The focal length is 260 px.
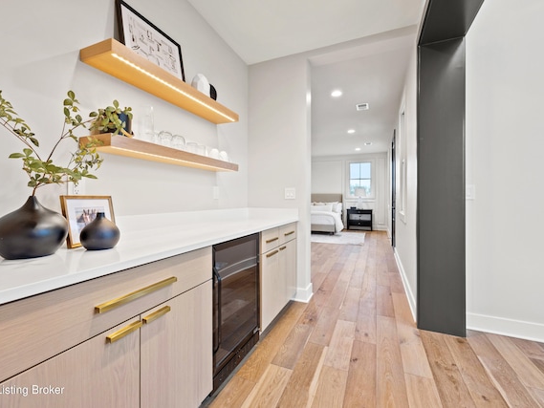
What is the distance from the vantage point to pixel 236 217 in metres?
2.58

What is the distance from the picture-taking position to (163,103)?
5.76 ft

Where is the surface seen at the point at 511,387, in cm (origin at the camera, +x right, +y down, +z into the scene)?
(131, 101, 146)

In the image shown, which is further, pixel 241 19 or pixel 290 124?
pixel 290 124

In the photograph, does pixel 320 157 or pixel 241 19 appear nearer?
pixel 241 19

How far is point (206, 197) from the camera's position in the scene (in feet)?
7.17

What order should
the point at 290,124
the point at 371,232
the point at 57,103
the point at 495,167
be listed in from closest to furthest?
the point at 57,103, the point at 495,167, the point at 290,124, the point at 371,232

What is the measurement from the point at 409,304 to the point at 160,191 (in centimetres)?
248

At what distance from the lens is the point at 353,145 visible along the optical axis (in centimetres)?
740

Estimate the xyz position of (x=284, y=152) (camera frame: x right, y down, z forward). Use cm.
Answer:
(12, -53, 267)

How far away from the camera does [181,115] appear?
6.30 ft

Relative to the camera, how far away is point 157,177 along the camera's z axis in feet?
5.57

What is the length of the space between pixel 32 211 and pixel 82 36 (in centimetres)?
98

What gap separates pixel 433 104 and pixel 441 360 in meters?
1.81

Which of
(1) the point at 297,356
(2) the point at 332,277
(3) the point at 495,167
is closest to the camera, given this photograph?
(1) the point at 297,356

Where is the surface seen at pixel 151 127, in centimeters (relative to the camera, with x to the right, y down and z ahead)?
(-75, -47, 158)

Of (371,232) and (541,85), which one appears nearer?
(541,85)

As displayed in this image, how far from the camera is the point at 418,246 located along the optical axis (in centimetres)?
211

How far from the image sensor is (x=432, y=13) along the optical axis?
68.8 inches

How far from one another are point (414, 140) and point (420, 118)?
1.10 feet

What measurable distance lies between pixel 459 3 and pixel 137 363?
251cm

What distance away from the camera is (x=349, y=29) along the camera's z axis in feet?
7.49

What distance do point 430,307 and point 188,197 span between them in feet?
6.80
